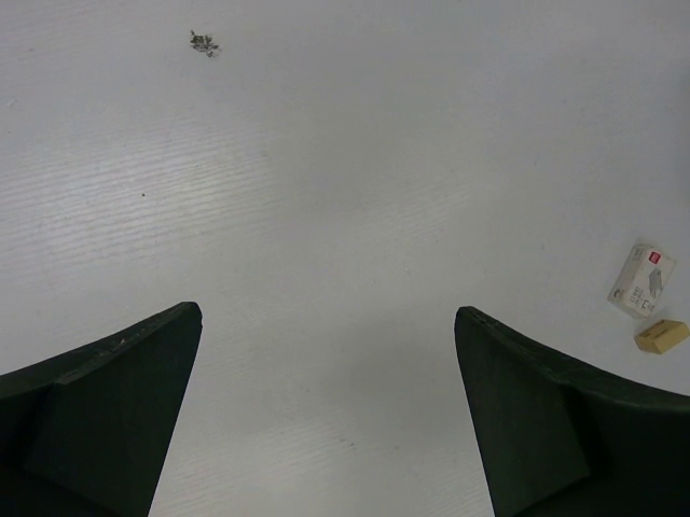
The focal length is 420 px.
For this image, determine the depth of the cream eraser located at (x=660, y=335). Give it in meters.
0.338 m

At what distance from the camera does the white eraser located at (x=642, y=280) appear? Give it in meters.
0.338 m

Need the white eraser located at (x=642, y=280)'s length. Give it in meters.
0.057 m

